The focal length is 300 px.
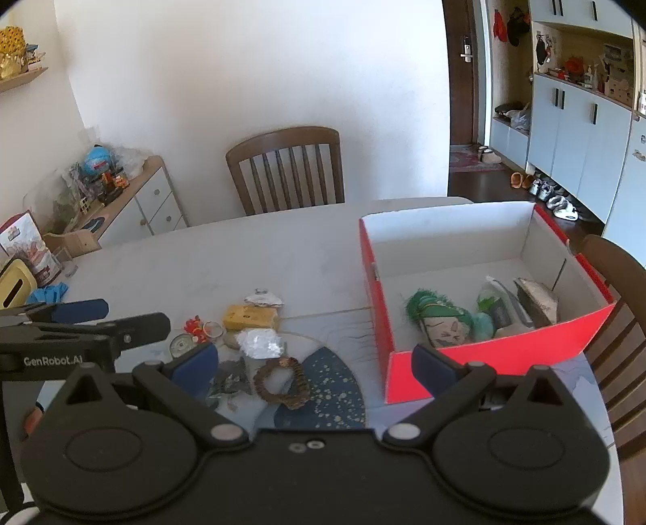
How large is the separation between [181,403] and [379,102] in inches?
49.87

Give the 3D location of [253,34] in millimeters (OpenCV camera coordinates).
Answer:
(-237, -900, 836)

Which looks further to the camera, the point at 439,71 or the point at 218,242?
the point at 439,71

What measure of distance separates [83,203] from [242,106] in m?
0.745

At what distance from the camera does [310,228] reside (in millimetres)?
574

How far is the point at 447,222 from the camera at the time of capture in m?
0.384

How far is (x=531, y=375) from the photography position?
71 mm

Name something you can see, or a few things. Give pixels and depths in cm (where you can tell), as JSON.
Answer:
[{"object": "dark blue speckled mat", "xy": [330, 383], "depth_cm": 33.2}, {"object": "cluttered sideboard", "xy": [121, 201], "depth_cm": 87.9}, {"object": "red shoebox", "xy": [486, 357]}, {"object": "woven brown ring", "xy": [282, 381]}, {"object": "yellow block", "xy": [250, 317], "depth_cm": 38.8}]

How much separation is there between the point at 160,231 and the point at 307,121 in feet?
2.431

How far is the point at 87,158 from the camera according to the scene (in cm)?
93.8

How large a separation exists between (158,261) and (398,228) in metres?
0.489

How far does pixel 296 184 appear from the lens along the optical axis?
4.002 ft

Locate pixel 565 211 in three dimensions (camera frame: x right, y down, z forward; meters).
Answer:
(1.768, -0.457, 1.558)

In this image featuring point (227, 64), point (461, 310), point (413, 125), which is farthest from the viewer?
point (413, 125)

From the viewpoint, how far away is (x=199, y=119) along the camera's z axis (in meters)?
1.048

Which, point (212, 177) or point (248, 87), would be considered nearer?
point (248, 87)

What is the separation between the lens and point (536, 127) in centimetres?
167.3

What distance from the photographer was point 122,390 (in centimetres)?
7.3
